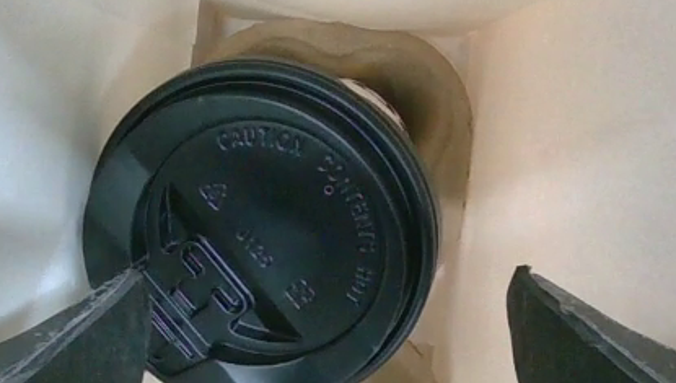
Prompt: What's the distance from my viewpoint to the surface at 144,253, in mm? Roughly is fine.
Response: 171 mm, roughly.

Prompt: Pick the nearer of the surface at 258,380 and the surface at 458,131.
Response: The surface at 258,380 is nearer.

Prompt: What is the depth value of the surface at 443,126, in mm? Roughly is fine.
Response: It's about 244 mm away.

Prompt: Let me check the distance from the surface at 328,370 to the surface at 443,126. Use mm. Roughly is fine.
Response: Around 107 mm.

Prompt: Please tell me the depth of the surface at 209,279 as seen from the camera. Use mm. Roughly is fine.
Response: Around 168 mm.

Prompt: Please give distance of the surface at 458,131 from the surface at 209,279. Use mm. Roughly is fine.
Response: About 112 mm.

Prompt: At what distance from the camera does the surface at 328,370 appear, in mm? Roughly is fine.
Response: It's 168 mm away.

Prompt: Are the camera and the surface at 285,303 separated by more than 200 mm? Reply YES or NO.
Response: NO

